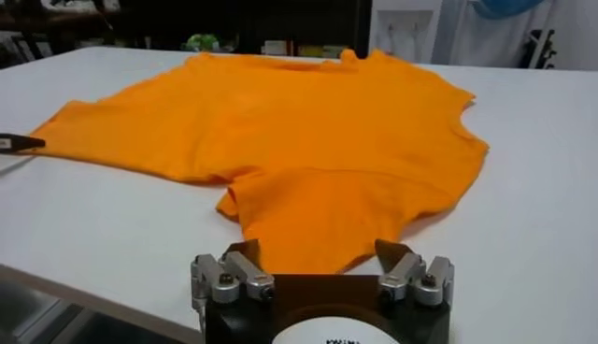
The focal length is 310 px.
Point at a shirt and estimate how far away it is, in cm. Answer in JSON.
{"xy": [281, 131], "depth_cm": 37.8}
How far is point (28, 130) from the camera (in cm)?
41.9
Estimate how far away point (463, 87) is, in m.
0.492
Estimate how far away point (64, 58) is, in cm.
73.7
